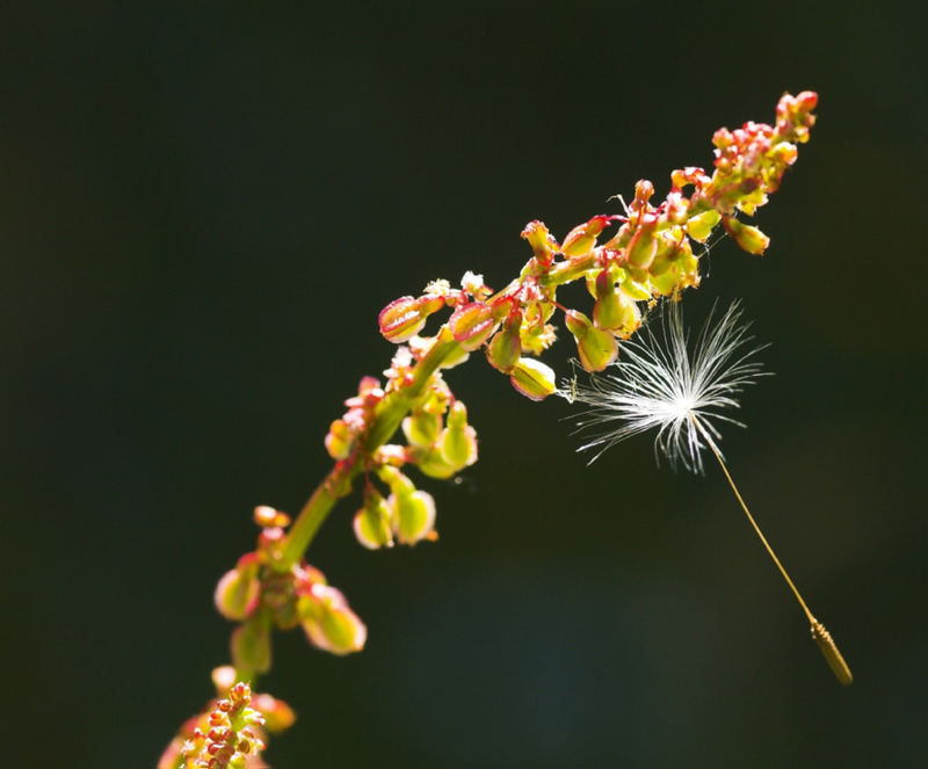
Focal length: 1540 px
Could you tell me how long the dandelion seed seen at (683, 410) is in the real world?
Answer: 0.018 meters
the dandelion seed seen at (683, 410) how wide
Answer: 0.009 meters
i need the depth for the dandelion seed seen at (683, 410)
Answer: 0.068 meters
